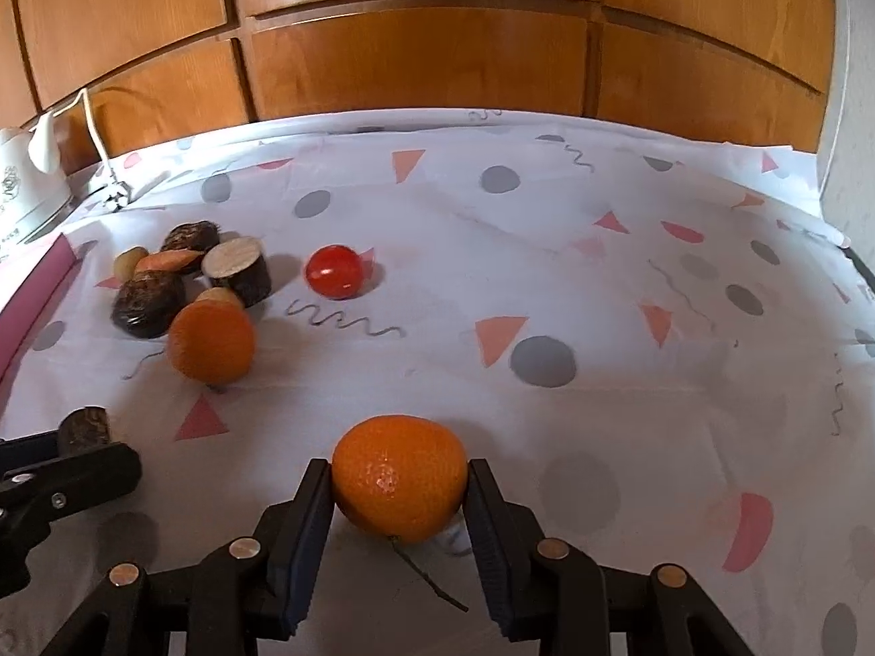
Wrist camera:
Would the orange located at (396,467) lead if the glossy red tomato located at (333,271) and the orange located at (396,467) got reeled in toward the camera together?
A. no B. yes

B

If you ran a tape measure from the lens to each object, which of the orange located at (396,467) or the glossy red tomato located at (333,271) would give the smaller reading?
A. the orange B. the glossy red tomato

A

